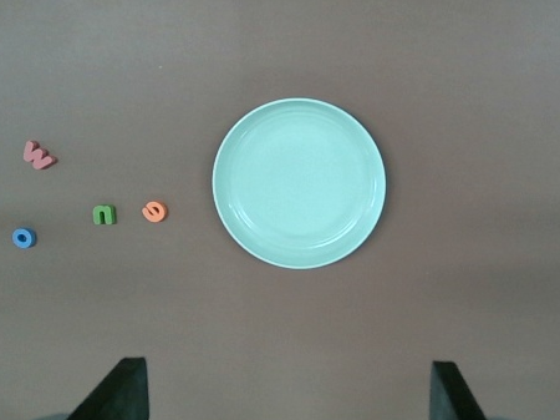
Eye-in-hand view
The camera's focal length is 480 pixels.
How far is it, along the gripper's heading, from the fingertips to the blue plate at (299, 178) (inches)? 16.3 inches
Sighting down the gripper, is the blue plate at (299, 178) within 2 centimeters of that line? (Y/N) N
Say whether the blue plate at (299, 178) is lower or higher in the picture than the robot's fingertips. higher
